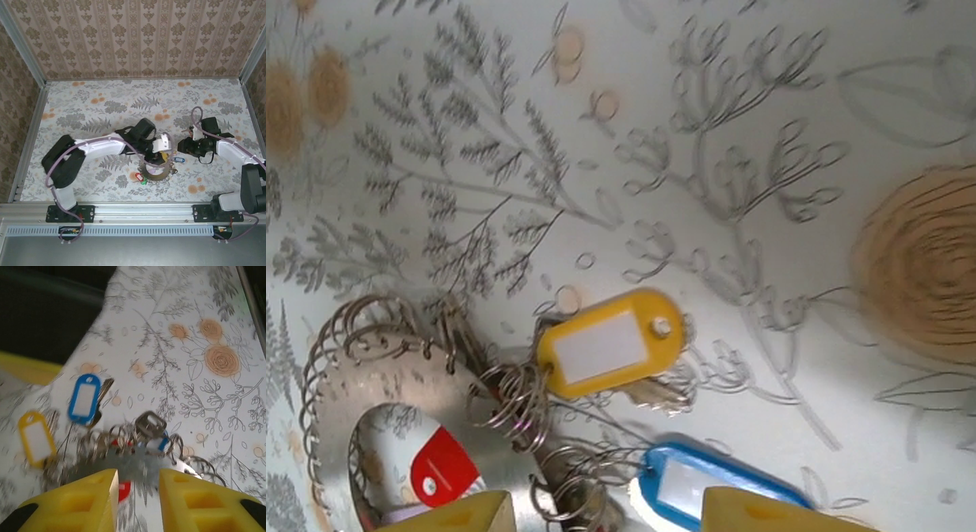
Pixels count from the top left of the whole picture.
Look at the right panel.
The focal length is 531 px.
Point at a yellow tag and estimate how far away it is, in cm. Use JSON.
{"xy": [604, 341], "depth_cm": 15.0}
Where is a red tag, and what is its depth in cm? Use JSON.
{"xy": [445, 469], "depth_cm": 18.2}
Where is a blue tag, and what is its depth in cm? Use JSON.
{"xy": [683, 482], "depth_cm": 14.2}
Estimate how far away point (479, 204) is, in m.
0.170
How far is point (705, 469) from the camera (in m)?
0.139
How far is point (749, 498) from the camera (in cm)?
8.3
